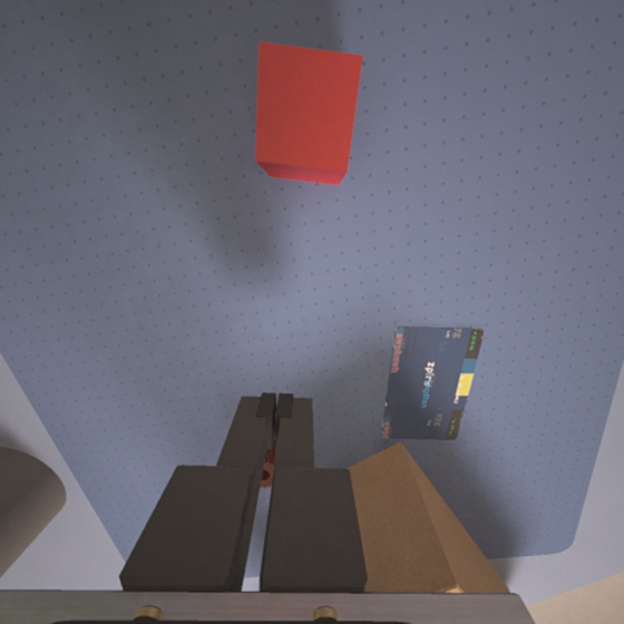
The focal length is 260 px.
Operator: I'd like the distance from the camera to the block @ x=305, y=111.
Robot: approximately 9.2 cm
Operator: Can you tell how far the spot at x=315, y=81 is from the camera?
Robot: approximately 8.9 cm
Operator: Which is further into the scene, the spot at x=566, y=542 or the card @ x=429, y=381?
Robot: the spot at x=566, y=542
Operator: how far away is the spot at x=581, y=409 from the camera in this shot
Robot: approximately 17.5 cm
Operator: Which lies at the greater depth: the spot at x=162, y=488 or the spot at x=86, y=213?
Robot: the spot at x=162, y=488
